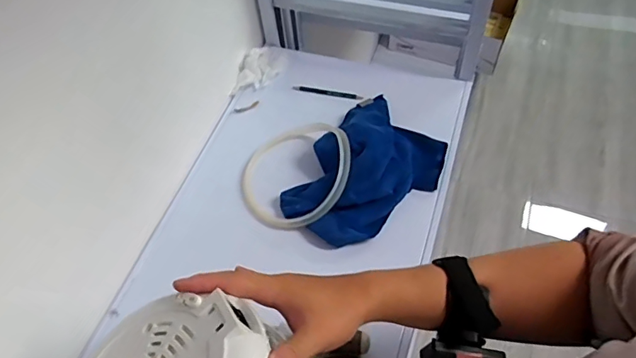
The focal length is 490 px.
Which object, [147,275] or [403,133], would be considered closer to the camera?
[147,275]

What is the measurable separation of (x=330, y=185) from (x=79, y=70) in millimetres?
415

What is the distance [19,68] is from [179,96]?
0.227m

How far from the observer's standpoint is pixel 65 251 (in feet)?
2.460

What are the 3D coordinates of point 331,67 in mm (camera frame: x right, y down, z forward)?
(27, -220, 979)

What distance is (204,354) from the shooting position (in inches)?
14.75

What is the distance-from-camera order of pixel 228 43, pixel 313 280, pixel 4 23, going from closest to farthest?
pixel 313 280, pixel 4 23, pixel 228 43

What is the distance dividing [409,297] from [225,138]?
534mm

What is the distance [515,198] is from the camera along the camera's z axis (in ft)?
6.529

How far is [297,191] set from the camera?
76.6 cm

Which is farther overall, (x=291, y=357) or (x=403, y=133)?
(x=403, y=133)

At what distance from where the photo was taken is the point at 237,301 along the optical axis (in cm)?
42.4

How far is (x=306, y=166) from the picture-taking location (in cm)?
80.0

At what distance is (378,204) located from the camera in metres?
0.727

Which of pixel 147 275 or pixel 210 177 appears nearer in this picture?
pixel 147 275

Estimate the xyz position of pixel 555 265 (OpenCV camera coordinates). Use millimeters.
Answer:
(215, 78, 447)

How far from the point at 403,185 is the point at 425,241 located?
4.03 inches

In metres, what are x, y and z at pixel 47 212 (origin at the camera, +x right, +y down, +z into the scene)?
(-0.408, 0.050, 0.745)

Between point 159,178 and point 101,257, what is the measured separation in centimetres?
15.3

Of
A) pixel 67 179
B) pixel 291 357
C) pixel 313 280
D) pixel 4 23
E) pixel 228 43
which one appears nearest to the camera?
pixel 291 357

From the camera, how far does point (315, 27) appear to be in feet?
3.677

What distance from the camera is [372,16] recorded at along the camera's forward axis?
2.965 feet

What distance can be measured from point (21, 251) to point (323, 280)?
507 millimetres
